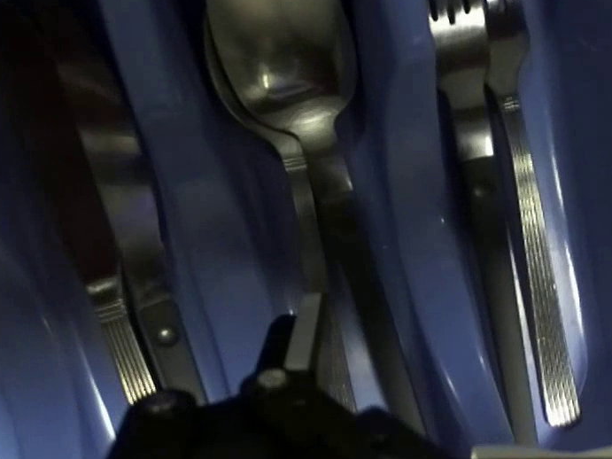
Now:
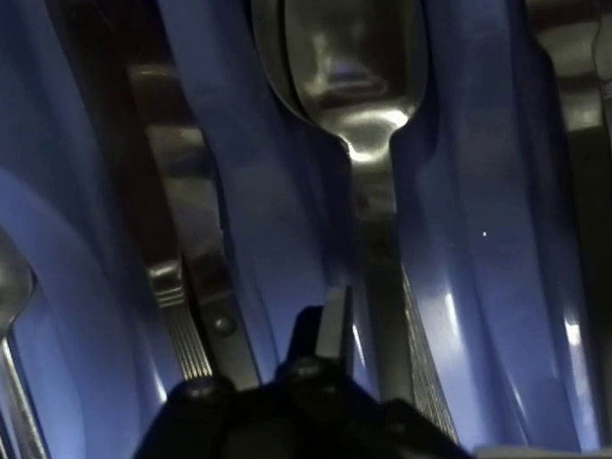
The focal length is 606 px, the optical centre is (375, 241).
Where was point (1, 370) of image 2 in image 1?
out of view
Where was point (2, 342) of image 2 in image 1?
out of view
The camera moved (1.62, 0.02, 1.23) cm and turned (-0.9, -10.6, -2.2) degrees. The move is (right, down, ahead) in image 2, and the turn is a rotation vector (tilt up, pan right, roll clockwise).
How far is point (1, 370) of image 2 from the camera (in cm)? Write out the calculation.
In image 1: out of view, so can't triangulate
Depth by eye ≈ 18.5 cm
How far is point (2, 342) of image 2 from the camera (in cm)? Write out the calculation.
In image 1: out of view, so can't triangulate
Depth by eye ≈ 18.3 cm
